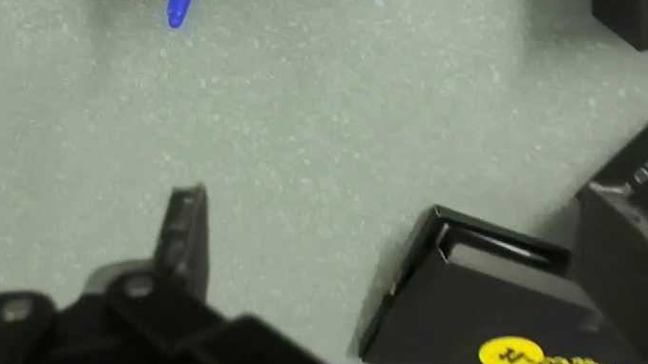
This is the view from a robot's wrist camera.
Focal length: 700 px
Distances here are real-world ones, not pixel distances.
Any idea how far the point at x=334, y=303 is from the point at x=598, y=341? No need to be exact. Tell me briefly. About 21 centimetres.
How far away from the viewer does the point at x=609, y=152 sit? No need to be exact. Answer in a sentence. The point at x=609, y=152 sits about 56 centimetres away.
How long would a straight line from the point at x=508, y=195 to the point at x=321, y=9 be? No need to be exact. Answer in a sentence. That's roughly 22 centimetres.
